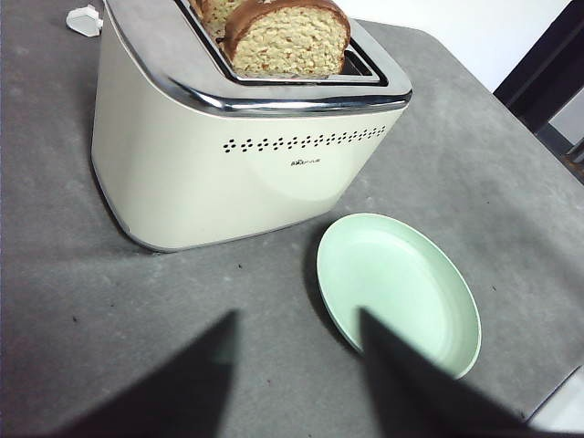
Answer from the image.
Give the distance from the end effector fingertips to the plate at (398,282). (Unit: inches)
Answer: 15.0
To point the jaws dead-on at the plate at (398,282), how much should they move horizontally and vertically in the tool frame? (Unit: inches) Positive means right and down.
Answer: [4.5, 6.6]
